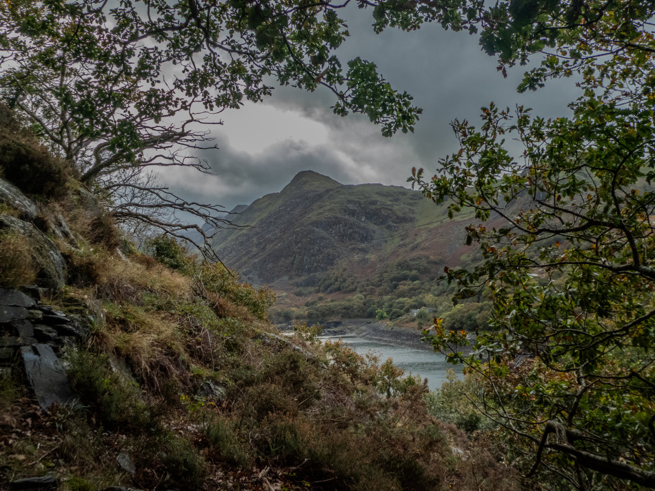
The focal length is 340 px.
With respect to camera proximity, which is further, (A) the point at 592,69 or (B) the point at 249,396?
(B) the point at 249,396

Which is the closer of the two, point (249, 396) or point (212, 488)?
point (212, 488)

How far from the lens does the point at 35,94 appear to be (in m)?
9.27

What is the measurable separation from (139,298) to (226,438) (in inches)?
164

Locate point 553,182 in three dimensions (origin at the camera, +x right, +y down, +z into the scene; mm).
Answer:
(2289, -649, 3606)

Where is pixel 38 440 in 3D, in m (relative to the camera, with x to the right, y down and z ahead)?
(-2.78, 1.87, 3.10)

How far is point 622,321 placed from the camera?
12.2 ft

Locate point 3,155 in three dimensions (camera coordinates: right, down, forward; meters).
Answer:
(-6.32, -1.75, 6.11)

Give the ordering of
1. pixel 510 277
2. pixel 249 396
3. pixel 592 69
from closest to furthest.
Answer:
pixel 510 277
pixel 592 69
pixel 249 396

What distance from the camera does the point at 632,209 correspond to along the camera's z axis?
9.87 ft

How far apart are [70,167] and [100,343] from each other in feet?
23.4

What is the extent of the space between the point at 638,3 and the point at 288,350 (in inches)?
318

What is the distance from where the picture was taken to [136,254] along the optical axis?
9.88 metres

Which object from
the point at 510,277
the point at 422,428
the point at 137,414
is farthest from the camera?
the point at 422,428

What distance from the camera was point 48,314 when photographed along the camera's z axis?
4.30 metres

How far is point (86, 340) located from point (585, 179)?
663 cm

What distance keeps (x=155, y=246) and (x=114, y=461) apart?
367 inches

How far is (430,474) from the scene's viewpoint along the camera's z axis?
19.3 feet

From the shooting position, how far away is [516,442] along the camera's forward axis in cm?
724

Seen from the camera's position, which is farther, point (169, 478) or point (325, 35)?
point (325, 35)

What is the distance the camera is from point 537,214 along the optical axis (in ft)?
11.7

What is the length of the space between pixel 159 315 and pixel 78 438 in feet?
13.7

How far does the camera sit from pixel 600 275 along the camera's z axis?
11.1 ft
